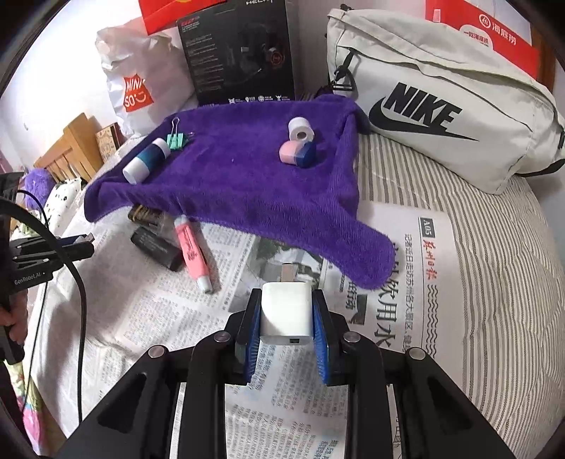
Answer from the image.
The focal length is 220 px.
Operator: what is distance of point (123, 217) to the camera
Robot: 8.9 inches
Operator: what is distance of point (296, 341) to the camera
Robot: 3.9 inches
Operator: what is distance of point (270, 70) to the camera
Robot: 11.5 inches
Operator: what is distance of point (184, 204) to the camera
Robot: 7.3 inches
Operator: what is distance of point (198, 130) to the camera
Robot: 12.5 inches
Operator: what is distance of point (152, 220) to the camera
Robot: 7.9 inches
